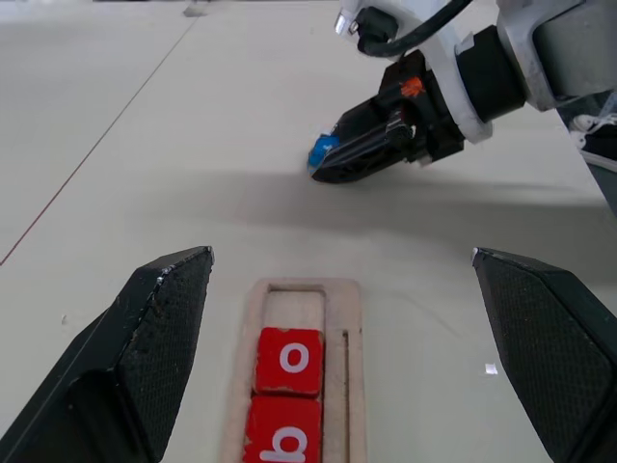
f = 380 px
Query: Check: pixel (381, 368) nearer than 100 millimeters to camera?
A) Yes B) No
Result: B)
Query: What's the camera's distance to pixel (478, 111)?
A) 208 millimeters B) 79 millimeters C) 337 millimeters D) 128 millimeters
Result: A)
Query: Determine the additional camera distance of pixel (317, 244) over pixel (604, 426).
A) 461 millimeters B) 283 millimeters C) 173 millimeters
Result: C)
